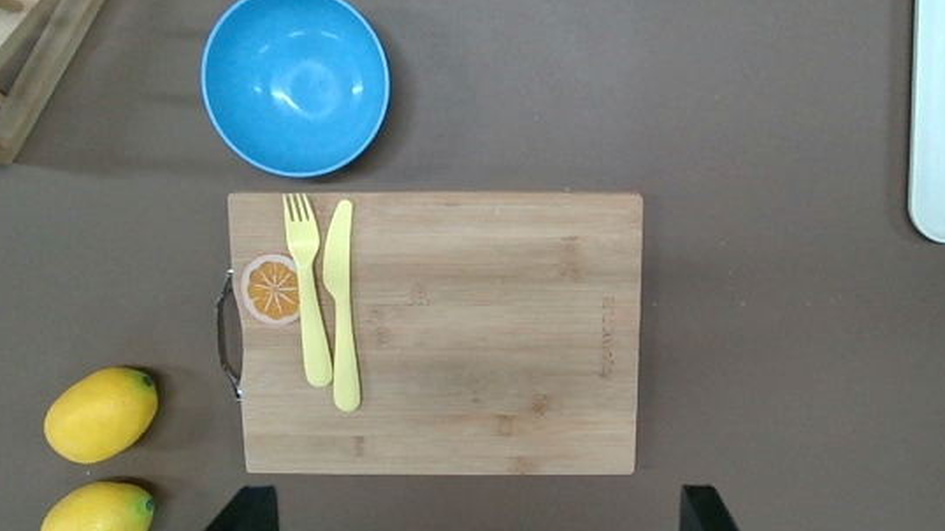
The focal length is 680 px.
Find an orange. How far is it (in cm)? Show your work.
Location: (269, 287)
Edges: (269, 255), (269, 322)
Size in pixels = 322 - 255 = 67 px
True size ≈ 5.4 cm
Distance from the camera = focal length * true size / size in pixels = 680 * 5.4 / 67 = 54.8 cm
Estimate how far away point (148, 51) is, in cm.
52.7
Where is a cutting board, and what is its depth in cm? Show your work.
Location: (496, 301)
Edges: (243, 334), (638, 334)
Size in pixels = 638 - 243 = 395 px
True size ≈ 32.1 cm
Distance from the camera = focal length * true size / size in pixels = 680 * 32.1 / 395 = 55.3 cm
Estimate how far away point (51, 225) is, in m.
0.548
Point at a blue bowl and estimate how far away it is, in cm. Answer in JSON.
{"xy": [294, 60], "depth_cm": 51.3}
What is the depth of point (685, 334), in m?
0.568
